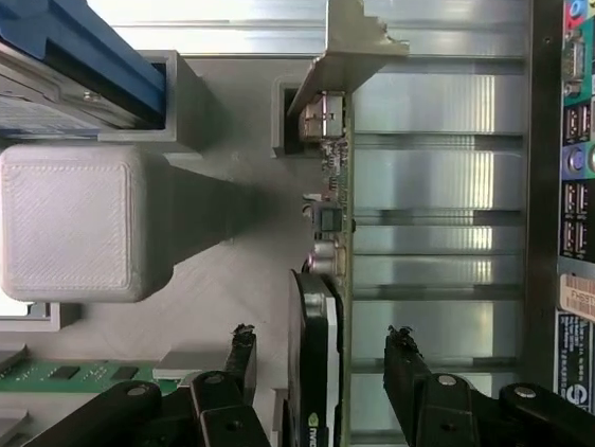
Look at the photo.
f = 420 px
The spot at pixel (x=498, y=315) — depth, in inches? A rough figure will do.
9
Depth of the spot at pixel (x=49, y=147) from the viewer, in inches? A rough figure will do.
3
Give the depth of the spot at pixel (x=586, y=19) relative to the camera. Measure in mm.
180
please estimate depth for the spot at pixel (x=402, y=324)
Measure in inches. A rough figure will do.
9
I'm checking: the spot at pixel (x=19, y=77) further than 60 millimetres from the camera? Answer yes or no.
Yes.
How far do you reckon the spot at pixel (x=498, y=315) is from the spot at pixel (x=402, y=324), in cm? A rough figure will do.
5
